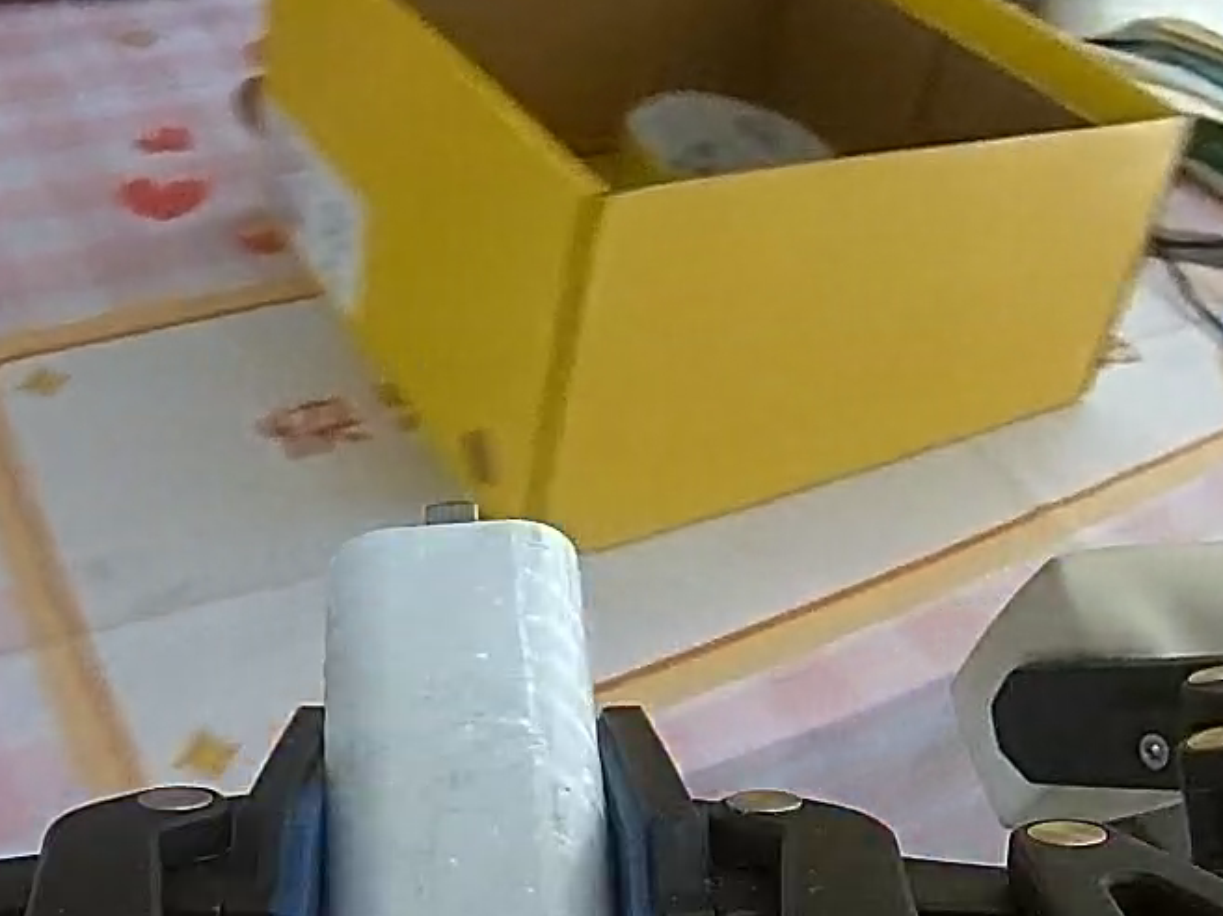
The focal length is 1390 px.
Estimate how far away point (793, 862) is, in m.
0.092
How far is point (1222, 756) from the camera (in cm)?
13.2
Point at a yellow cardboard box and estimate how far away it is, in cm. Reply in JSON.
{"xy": [617, 358], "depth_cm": 34.8}
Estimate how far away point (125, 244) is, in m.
0.496
